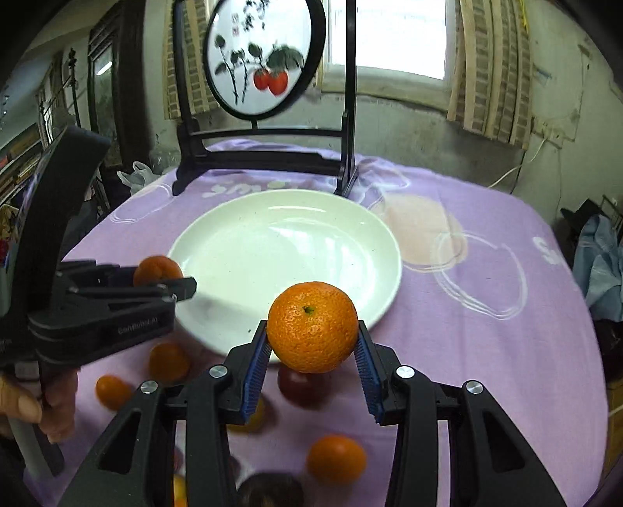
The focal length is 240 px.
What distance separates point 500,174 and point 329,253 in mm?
971

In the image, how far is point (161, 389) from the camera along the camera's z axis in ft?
0.197

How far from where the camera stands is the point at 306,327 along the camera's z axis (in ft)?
0.318

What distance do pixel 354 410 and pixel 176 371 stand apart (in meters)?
0.145

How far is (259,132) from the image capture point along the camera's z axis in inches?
14.44

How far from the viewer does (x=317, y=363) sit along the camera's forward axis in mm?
97

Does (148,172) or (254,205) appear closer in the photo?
(254,205)

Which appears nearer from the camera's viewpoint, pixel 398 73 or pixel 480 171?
pixel 398 73

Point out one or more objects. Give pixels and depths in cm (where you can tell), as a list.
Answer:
- dark red fruit (300, 388): 14.8 cm
- purple cloth (487, 312): 20.5 cm
- round painted panel (265, 59)

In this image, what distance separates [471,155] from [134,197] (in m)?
1.135

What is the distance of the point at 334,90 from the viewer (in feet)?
2.525

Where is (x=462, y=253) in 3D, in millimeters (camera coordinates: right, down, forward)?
(194, -16, 267)

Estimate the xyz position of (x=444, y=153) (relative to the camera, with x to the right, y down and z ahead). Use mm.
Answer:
(540, -459, 796)

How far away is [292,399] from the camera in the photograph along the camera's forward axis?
151mm

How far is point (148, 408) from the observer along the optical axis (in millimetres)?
50

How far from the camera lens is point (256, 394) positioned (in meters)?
0.077

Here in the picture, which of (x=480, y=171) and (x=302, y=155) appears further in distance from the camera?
(x=480, y=171)

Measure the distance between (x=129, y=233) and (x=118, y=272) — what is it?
0.249m
